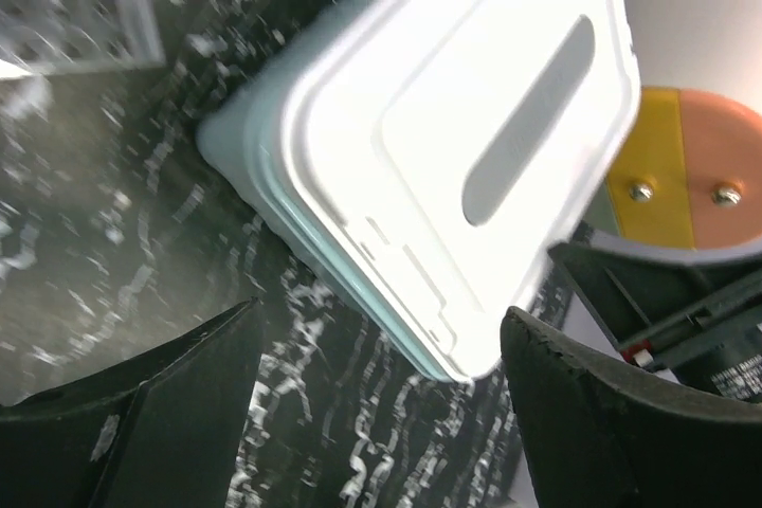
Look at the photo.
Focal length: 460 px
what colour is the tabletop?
It's black or very dark with white marble-like veins.
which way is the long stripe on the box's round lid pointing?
The lid isn't round, it's rectangular; the stripe runs diagonally towards the upper right.
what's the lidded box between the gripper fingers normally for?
It's for storing things inside with the lid closed.
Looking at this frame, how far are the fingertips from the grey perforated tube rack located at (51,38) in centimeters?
~23.4 cm
